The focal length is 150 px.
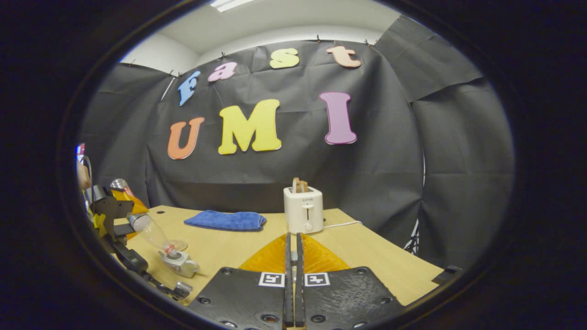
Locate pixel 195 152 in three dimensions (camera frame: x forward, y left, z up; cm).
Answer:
(81.0, 61.3, 19.2)

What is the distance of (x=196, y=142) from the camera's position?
2.658 feet

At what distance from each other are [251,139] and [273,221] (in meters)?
0.496

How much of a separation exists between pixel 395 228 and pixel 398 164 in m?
0.409

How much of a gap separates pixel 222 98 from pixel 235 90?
0.346 ft

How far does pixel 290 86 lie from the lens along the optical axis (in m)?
0.735

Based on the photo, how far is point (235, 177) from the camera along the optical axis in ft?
2.593

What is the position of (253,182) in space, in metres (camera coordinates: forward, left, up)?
(0.782, 0.203, -0.022)

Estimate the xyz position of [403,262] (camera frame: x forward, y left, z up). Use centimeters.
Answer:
(23.3, -27.2, -23.3)

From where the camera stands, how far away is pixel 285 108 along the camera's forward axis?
0.735 metres

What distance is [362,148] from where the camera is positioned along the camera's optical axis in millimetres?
695

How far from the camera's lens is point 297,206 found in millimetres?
493

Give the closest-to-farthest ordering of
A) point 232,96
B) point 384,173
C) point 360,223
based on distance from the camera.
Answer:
point 360,223 → point 384,173 → point 232,96

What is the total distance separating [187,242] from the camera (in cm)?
39.0

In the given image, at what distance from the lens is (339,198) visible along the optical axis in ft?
2.539

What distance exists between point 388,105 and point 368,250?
808 mm

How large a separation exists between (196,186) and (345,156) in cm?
89.0

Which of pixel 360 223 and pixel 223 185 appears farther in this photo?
pixel 223 185

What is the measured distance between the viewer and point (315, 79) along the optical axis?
69.9 cm

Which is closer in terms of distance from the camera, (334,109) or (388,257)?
(388,257)

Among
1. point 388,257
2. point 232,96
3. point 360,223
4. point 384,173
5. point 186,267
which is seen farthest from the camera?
point 232,96

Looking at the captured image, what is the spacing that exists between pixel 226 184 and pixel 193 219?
297 millimetres
